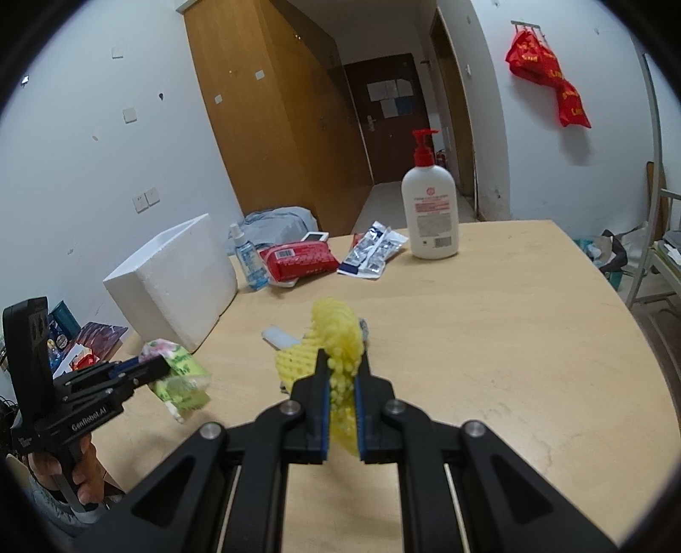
The surface at (427,98) closer than the surface at (239,330)?
1) Yes
2) No
2
i need the depth for the surface at (411,249)
1) 41 centimeters
2) 81 centimeters
1
Would the surface at (285,266) be farther from the viewpoint than the surface at (330,137)?
1) Yes
2) No
2
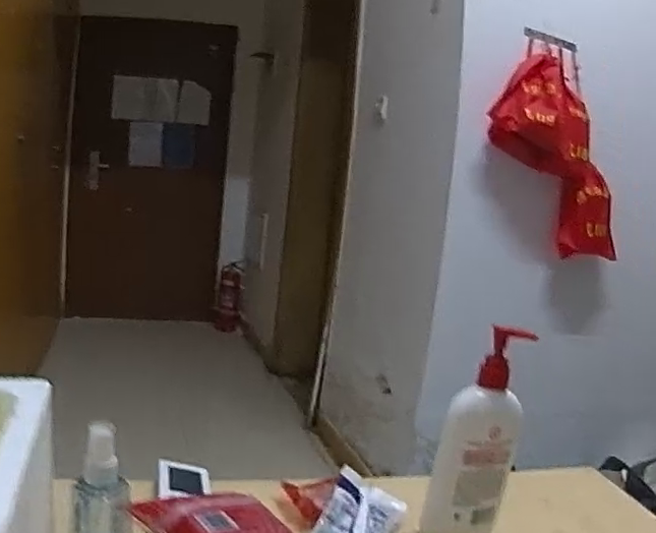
The surface at (6,102) closer than the surface at (44,237)?
1) No
2) Yes
2
i need the depth for the surface at (648,100)
1) 192 centimeters
2) 324 centimeters
3) 114 centimeters
1
Would the surface at (634,525) be farther from the viewpoint than the surface at (594,345)?
1) Yes
2) No
2
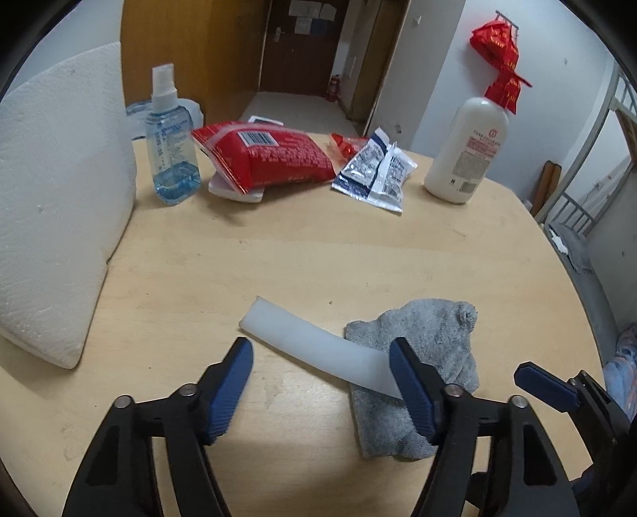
The surface at (293,221) closer than the surface at (364,94)?
1) Yes
2) No
1
i need the depth for the surface at (426,195)
1) 44 centimeters
2) 27 centimeters
2
Would the surface at (469,102) be farther from the viewpoint than the surface at (418,436)?
1) No
2) Yes
2
